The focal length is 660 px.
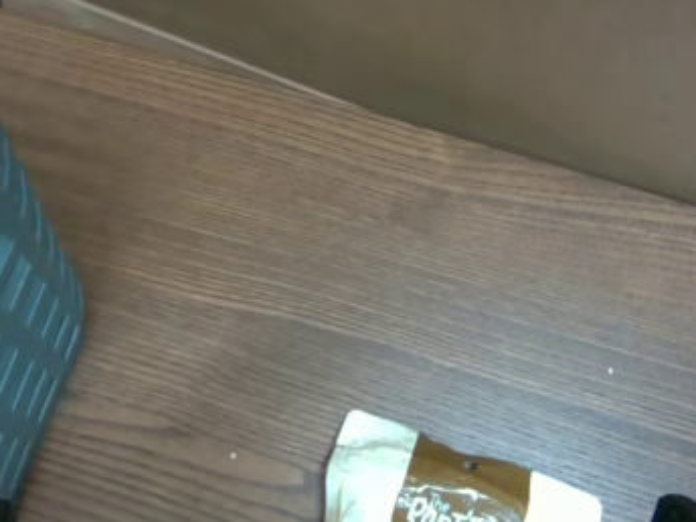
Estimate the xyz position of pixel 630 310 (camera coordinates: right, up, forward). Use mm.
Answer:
(185, -33, 436)

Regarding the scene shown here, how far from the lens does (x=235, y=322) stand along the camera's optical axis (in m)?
0.42

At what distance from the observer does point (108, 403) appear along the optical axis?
1.286ft

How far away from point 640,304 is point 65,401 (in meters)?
0.37

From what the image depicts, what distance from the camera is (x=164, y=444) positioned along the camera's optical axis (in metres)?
0.39

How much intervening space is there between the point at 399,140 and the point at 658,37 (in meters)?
0.18

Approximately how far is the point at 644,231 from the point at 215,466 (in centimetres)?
32.6

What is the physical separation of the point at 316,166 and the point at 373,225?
60 millimetres

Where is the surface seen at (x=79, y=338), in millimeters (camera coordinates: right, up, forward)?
(-159, -46, 380)

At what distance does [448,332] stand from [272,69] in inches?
9.58

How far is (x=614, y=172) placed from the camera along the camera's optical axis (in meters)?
0.47

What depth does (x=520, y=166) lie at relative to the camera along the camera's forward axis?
47.7 centimetres

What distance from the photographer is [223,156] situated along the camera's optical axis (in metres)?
0.47

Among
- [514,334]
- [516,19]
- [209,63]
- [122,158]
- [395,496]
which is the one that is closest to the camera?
[395,496]

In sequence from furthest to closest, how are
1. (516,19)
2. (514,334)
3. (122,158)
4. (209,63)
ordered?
(209,63) > (122,158) > (514,334) > (516,19)

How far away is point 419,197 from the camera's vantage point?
0.46 metres

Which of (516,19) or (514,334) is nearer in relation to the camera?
(516,19)

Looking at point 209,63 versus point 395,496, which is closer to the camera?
point 395,496

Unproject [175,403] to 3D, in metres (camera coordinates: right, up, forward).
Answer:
(-0.106, -0.087, 0.395)

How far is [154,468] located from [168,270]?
0.417ft

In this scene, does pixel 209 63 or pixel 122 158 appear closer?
pixel 122 158

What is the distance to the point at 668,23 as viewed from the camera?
35.6 centimetres

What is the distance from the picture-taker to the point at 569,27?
1.249 ft
